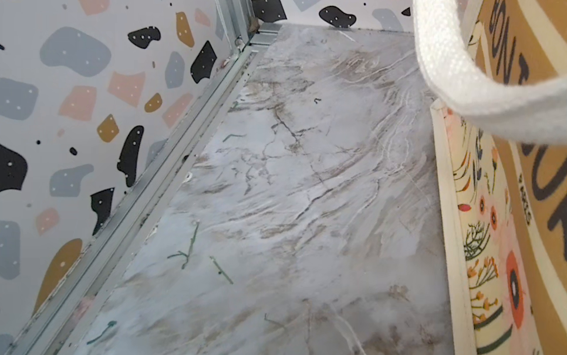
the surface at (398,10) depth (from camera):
0.468 m.
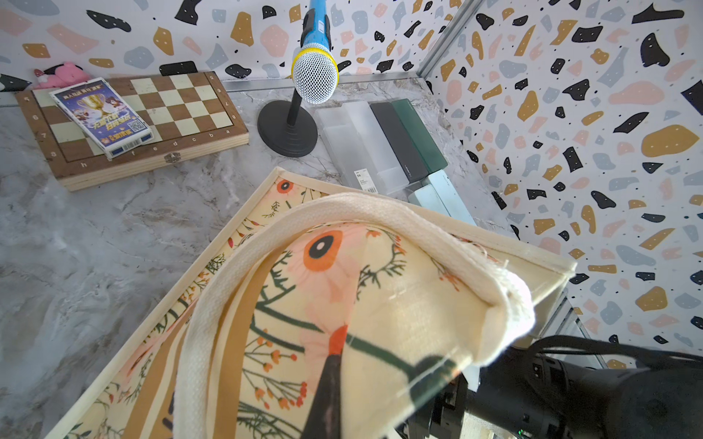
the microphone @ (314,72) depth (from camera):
0.264 m.
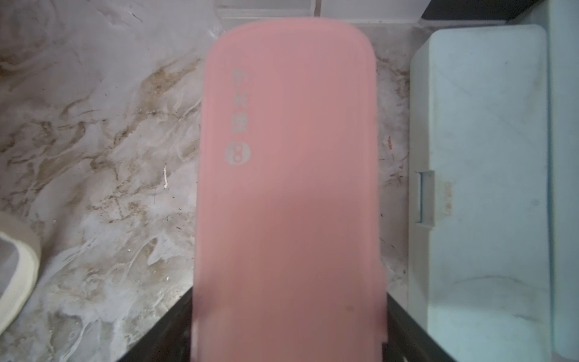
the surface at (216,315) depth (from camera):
0.069 m.
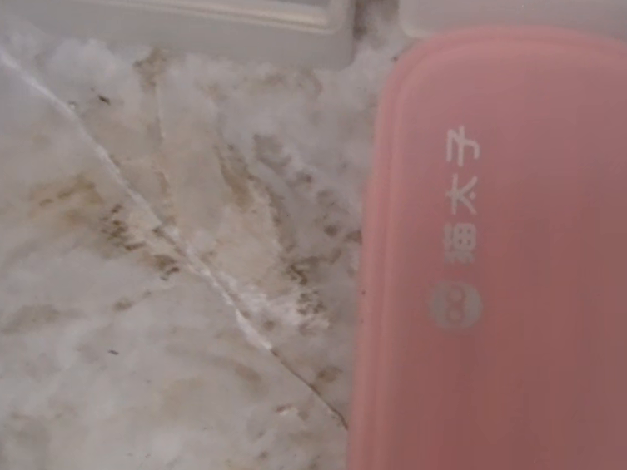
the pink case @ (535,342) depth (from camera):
0.102 m.
